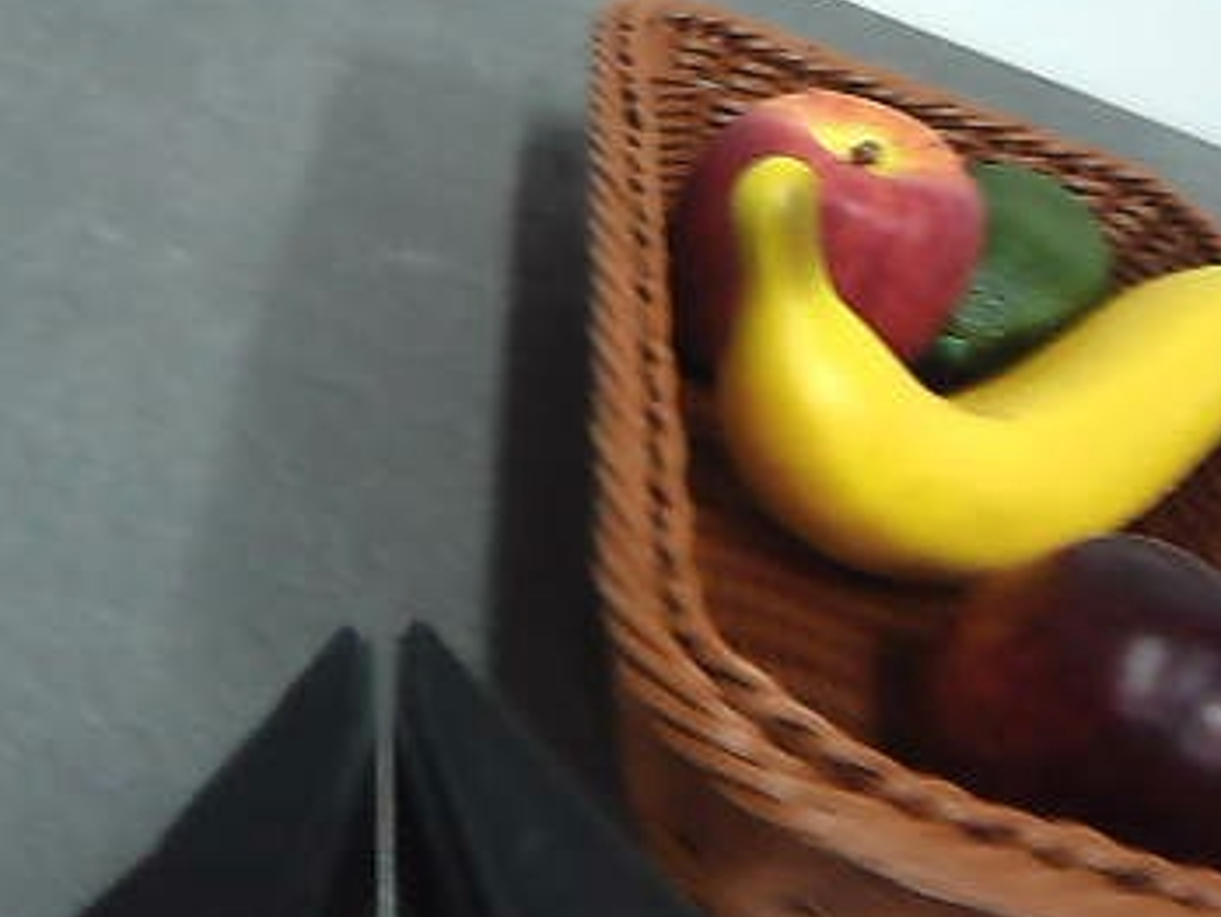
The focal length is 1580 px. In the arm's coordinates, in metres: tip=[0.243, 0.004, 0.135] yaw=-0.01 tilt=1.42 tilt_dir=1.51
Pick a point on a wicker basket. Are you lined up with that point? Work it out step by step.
Wicker basket: pixel (921, 869)
Going straight down, the gripper lands: below the picture
Gap right in the picture ~ 0.095 m
Gap up in the picture ~ 0.054 m
Picture right, in the arm's axes = (cos(yaw), sin(yaw)) = (cos(-0.01), sin(-0.01)) = (1.000, -0.010)
Picture up, in the arm's axes = (-sin(yaw), cos(yaw)) = (0.010, 1.000)
Move = gap right * picture right + gap up * picture up = 0.095 * (1.000, -0.010) + 0.054 * (0.010, 1.000) = (0.096, 0.053) m
Target = tip + move = (0.243, 0.004) + (0.096, 0.053) = (0.339, 0.057) m
Length of the move = sqrt(0.096**2 + 0.053**2) = 0.110 m
Lined up (within 0.02 m)? 0.110 >= 0.02, so no
